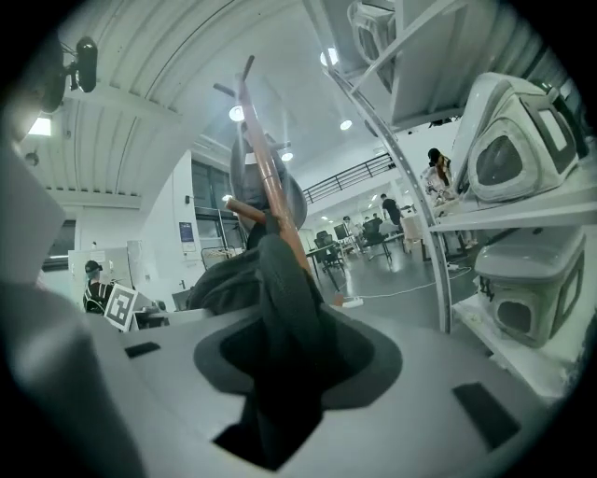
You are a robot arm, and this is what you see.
- What depth would a depth sensor at the camera report for the spot at pixel x=215, y=225?
- 113.3 inches
- what's the real distance the spot at pixel x=368, y=307 to the spot at pixel x=266, y=191
- 53.9 inches
- Can you tell how far the spot at pixel x=266, y=191 is from the camera?
- 9.2 inches
- distance camera the spot at pixel x=222, y=229
- 116.0 inches
- What's the distance from my viewpoint to the spot at pixel x=308, y=159?
- 169.2 inches
